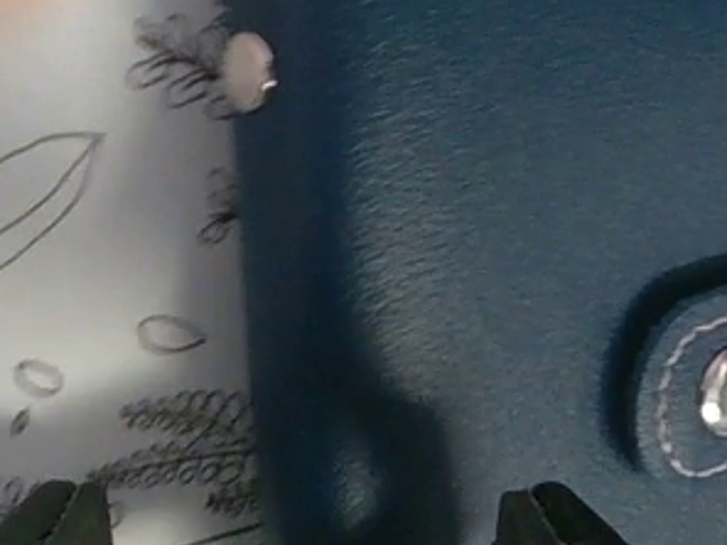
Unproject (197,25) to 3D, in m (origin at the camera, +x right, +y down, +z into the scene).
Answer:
(-0.015, -0.023, 0.096)

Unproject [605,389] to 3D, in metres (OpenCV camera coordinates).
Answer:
(0.024, 0.012, 0.112)

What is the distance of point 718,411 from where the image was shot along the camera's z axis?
12.0cm

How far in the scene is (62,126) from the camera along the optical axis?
9.1cm

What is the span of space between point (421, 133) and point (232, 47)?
0.018 m

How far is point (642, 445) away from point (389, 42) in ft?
0.169

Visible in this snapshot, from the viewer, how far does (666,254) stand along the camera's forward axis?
4.48 inches

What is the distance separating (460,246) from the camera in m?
0.098

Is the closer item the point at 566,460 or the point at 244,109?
the point at 244,109

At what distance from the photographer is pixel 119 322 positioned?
9.8 centimetres

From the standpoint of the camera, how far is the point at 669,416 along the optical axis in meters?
0.115

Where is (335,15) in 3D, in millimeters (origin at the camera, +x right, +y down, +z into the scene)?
(-2, -21, 85)

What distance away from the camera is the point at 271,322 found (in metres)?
0.096

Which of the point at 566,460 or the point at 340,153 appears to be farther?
the point at 566,460

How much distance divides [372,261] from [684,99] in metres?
0.040

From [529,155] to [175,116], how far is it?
3.3cm

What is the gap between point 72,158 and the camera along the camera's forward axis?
9.2cm

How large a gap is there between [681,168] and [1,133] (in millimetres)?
68

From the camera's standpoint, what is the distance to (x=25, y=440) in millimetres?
95
